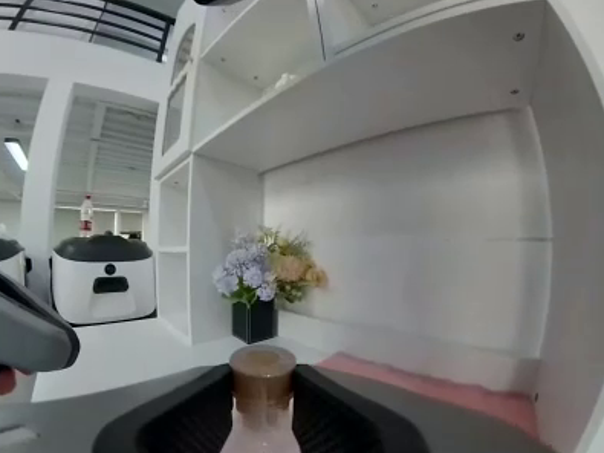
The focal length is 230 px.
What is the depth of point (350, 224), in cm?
50.6
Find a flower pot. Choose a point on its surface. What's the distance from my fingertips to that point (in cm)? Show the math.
Where the fingertips would meet: at (255, 365), depth ≈ 10.7 cm
Flower pot: at (256, 323), depth ≈ 58.3 cm
Ahead = object depth - fingertip depth = 58.3 - 10.7 = 47.6 cm
Right of the fingertips ≈ -2.8 cm
Down from the fingertips ≈ 12.0 cm
Straight-line distance = √(ahead² + right² + down²) = √(47.6² + (-2.8)² + 12.0²) = 49.2 cm
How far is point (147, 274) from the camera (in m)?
1.10
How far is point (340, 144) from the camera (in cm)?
50.4
